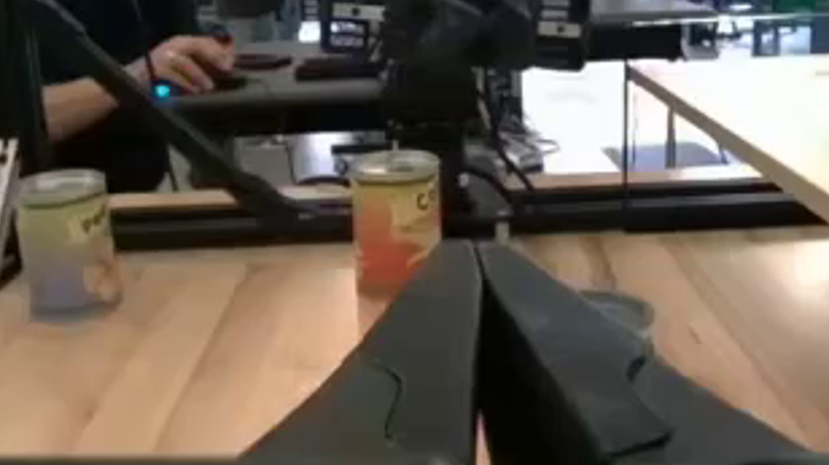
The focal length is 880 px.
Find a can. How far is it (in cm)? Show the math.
Location: (397, 184)
Edge pixels: (353, 224), (439, 220)
Size in pixels = √((439 - 353)² + (224 - 220)²) = 86 px
Physical size ≈ 6.0 cm
Distance = focal length · physical size / size in pixels = 880 · 6.0 / 86 = 61.4 cm
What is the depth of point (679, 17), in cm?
116.1
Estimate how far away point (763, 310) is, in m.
0.596
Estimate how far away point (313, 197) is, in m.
0.850
